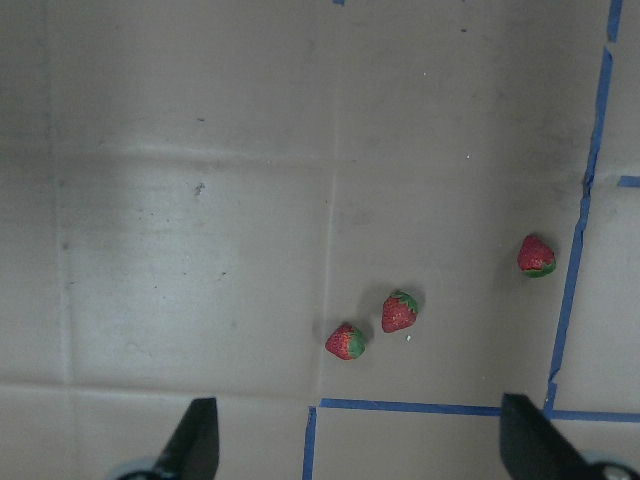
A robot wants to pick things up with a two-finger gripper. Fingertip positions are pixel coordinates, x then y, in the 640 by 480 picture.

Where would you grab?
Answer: [[515, 281], [547, 231]]

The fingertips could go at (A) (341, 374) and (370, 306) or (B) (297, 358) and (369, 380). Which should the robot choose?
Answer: A

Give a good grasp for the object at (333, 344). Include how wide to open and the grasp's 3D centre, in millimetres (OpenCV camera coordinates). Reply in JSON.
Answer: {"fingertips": [[314, 341], [373, 334]], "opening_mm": 58, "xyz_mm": [21, 94, 447]}

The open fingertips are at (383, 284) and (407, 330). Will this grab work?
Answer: Yes

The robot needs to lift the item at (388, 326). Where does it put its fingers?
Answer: [[367, 319], [424, 294]]

